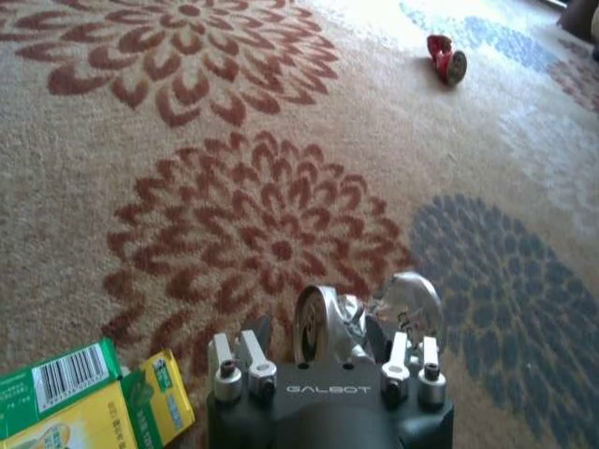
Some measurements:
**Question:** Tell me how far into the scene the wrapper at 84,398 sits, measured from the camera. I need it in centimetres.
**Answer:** 17.7

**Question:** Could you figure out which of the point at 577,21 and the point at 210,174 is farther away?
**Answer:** point at 577,21

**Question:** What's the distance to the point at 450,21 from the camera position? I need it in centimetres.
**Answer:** 96.2

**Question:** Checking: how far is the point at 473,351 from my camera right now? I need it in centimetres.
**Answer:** 27.8

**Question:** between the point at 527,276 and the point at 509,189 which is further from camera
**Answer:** point at 509,189

